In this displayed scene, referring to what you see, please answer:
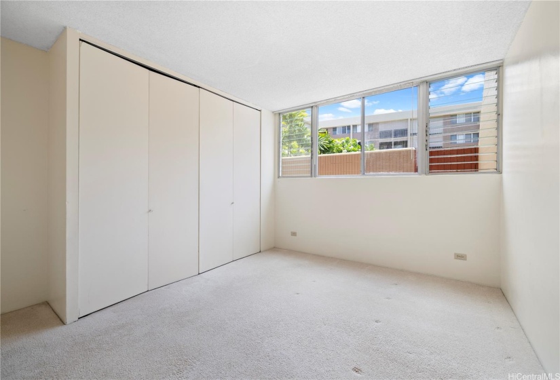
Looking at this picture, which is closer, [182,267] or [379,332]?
[379,332]

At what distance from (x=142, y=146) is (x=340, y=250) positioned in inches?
123

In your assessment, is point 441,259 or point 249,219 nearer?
point 441,259

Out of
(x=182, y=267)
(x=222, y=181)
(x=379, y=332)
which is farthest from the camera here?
(x=222, y=181)

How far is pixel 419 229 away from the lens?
11.0 ft

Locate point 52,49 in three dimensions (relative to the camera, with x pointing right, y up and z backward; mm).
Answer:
(-2218, 1374, -2445)

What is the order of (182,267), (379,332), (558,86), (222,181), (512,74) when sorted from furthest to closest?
(222,181) > (182,267) > (512,74) > (379,332) > (558,86)

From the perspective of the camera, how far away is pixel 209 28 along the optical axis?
220cm

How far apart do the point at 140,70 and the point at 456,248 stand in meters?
4.21

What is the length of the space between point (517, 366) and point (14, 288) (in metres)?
4.12

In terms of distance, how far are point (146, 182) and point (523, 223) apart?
355 centimetres

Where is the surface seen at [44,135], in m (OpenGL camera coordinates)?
(-2.39, 0.55, -2.54)

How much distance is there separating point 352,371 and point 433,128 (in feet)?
10.0

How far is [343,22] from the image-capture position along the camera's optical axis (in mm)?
2107

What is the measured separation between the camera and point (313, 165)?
438 cm

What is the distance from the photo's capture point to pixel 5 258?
2332 millimetres

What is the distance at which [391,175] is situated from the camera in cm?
363

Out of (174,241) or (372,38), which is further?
(174,241)

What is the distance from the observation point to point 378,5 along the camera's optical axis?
191 centimetres

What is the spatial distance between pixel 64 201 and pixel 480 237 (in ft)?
14.3

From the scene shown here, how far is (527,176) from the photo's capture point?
1964 mm

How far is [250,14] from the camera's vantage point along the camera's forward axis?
202 centimetres

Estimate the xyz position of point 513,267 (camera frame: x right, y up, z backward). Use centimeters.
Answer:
(219, -73, -235)
